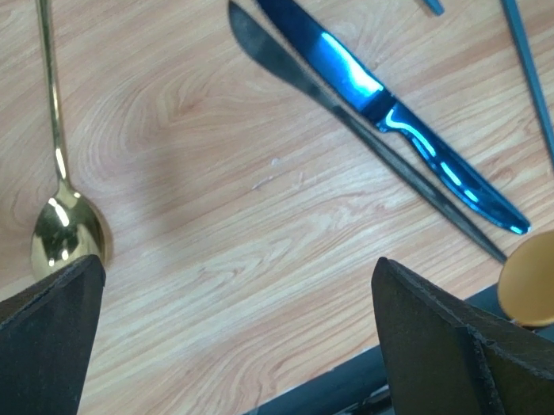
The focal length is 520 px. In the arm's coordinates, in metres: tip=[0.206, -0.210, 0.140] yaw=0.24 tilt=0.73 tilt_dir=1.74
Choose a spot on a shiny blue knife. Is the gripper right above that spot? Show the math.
Shiny blue knife: pixel (379, 104)
Where the gripper would land: (225, 206)
Offset right in the picture ≈ 0.081 m
Offset up in the picture ≈ 0.055 m
Picture right, in the arm's axes = (cos(yaw), sin(yaw)) = (cos(0.24), sin(0.24)) = (0.971, 0.238)
Picture up, in the arm's axes = (-sin(yaw), cos(yaw)) = (-0.238, 0.971)
Move = offset right × picture right + offset up × picture up = 0.081 × (0.971, 0.238) + 0.055 × (-0.238, 0.971) = (0.066, 0.073) m
New position = tip + move = (0.206, -0.210) + (0.066, 0.073) = (0.272, -0.137) m
Distance to move = √(0.066² + 0.073²) = 0.098 m
Lined up (within 0.02 m)? 0.098 ≥ 0.02, so no
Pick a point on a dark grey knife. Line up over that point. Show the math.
Dark grey knife: pixel (345, 113)
Where the gripper would land: (225, 206)
Offset right in the picture ≈ 0.064 m
Offset up in the picture ≈ 0.050 m
Picture right, in the arm's axes = (cos(yaw), sin(yaw)) = (cos(0.24), sin(0.24)) = (0.971, 0.238)
Picture up, in the arm's axes = (-sin(yaw), cos(yaw)) = (-0.238, 0.971)
Move = offset right × picture right + offset up × picture up = 0.064 × (0.971, 0.238) + 0.050 × (-0.238, 0.971) = (0.050, 0.064) m
New position = tip + move = (0.206, -0.210) + (0.050, 0.064) = (0.256, -0.146) m
Distance to move = √(0.050² + 0.064²) = 0.081 m
Lined up before moving (within 0.02 m)? 0.081 ≥ 0.02, so no
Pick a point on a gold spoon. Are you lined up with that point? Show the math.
Gold spoon: pixel (65, 228)
Where the gripper would land: (225, 206)
Offset right in the picture ≈ -0.084 m
Offset up in the picture ≈ -0.010 m
Picture right, in the arm's axes = (cos(yaw), sin(yaw)) = (cos(0.24), sin(0.24)) = (0.971, 0.238)
Picture up, in the arm's axes = (-sin(yaw), cos(yaw)) = (-0.238, 0.971)
Move = offset right × picture right + offset up × picture up = -0.084 × (0.971, 0.238) + (-0.010) × (-0.238, 0.971) = (-0.079, -0.030) m
New position = tip + move = (0.206, -0.210) + (-0.079, -0.030) = (0.127, -0.240) m
Distance to move = √((-0.079)² + (-0.030)²) = 0.085 m
Lined up (within 0.02 m)? 0.085 ≥ 0.02, so no
